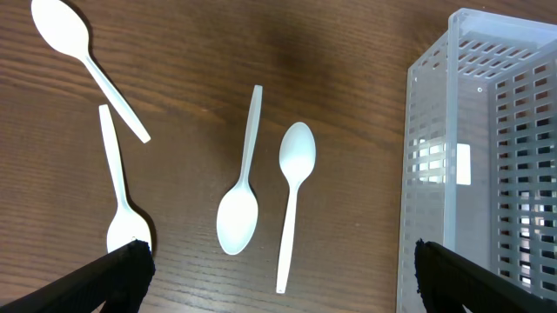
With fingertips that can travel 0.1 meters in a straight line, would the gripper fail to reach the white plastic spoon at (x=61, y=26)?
Yep
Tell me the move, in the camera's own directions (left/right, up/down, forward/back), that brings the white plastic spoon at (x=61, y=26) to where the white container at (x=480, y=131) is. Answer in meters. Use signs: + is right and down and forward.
[0.444, 0.099, 0.045]
